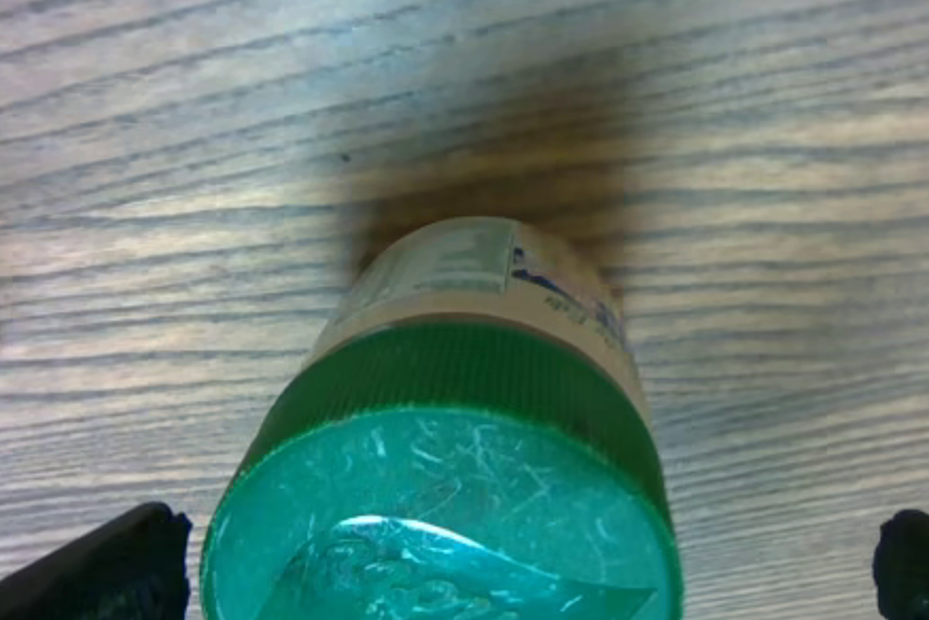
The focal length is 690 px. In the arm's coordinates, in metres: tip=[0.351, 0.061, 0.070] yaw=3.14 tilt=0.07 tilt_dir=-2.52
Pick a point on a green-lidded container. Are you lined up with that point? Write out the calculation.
Green-lidded container: pixel (440, 536)
Spot straight below the gripper: (547, 542)
Error right in the picture ≈ -0.014 m
Error up in the picture ≈ 0.008 m
Picture right, in the arm's axes = (cos(yaw), sin(yaw)) = (cos(3.14), sin(3.14)) = (-1.000, 0.002)
Picture up, in the arm's axes = (-sin(yaw), cos(yaw)) = (-0.002, -1.000)
Move = error right · picture right + error up · picture up = -0.014 · (-1.000, 0.002) + 0.008 · (-0.002, -1.000) = (0.014, -0.008) m
Target = tip + move = (0.351, 0.061) + (0.014, -0.008) = (0.365, 0.053) m
Length of the move = √(0.014² + (-0.008)²) = 0.016 m
Lined up (within 0.02 m)? 0.016 < 0.02, so yes
